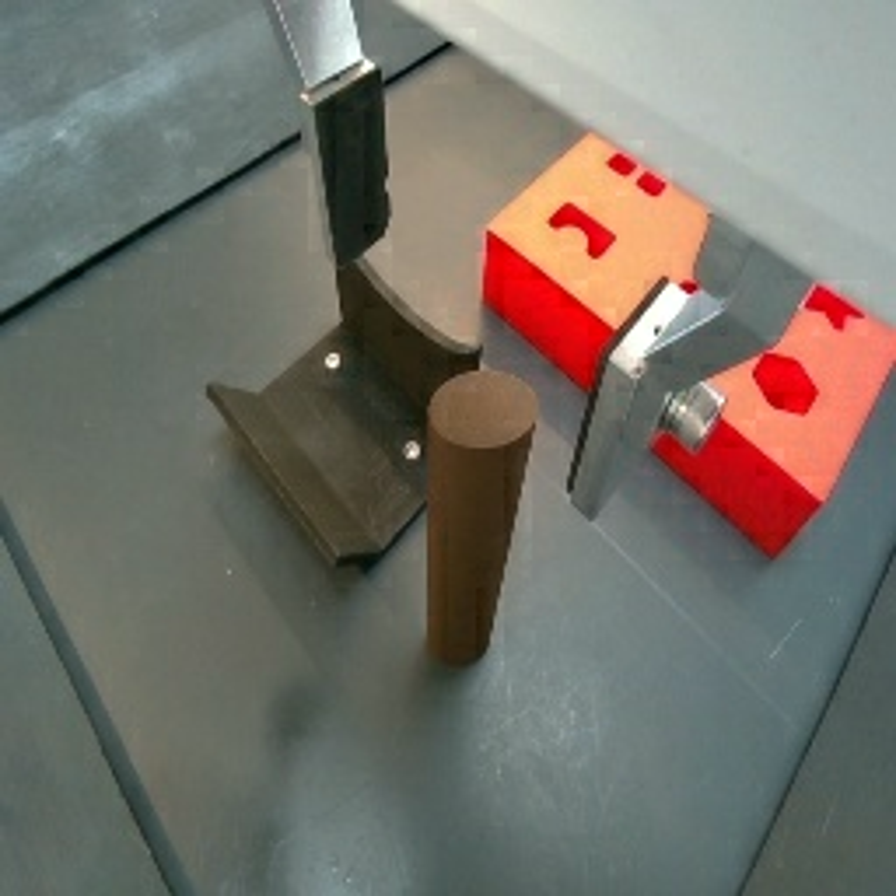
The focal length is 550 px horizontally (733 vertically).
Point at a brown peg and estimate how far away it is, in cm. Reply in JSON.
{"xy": [481, 421], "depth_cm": 17.0}
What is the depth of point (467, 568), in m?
0.213
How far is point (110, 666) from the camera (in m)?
0.282
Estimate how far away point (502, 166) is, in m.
0.473
